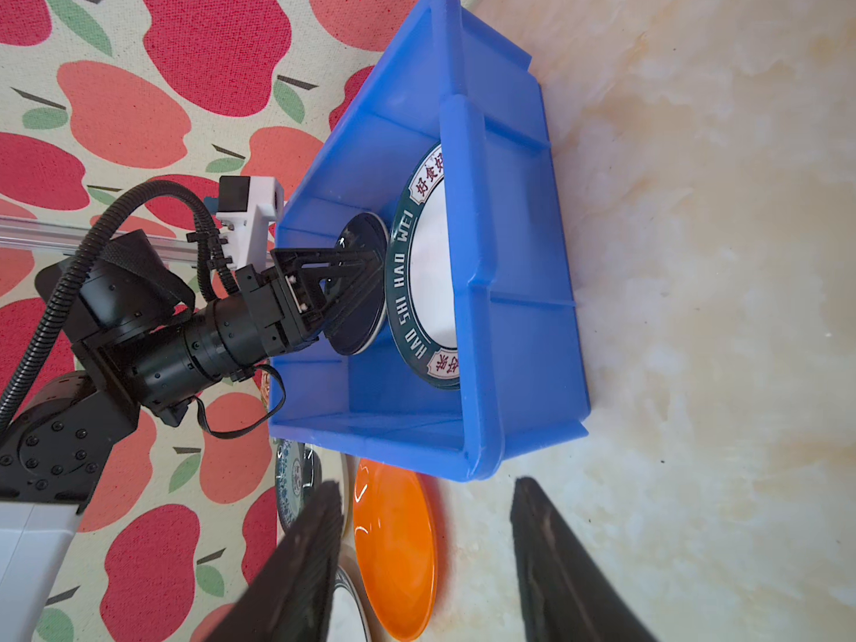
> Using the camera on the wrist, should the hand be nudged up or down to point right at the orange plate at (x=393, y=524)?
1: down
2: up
1
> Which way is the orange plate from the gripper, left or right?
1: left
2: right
1
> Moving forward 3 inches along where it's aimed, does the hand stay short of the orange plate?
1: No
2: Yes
2
